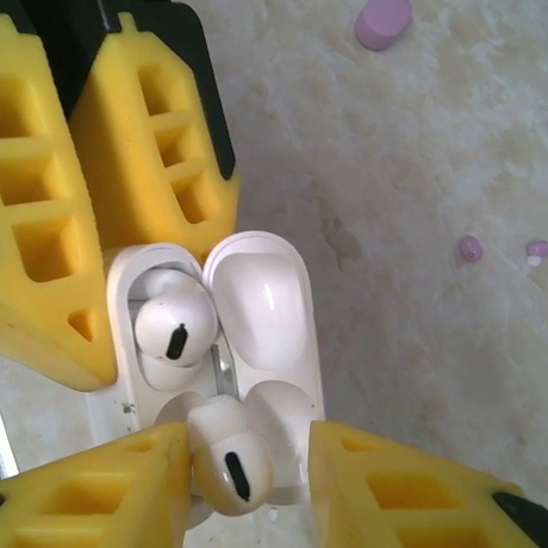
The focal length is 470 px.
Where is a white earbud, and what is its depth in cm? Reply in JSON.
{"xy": [234, 473], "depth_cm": 8.7}
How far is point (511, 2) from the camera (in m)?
0.501
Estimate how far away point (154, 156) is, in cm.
9.6
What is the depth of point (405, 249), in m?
0.399
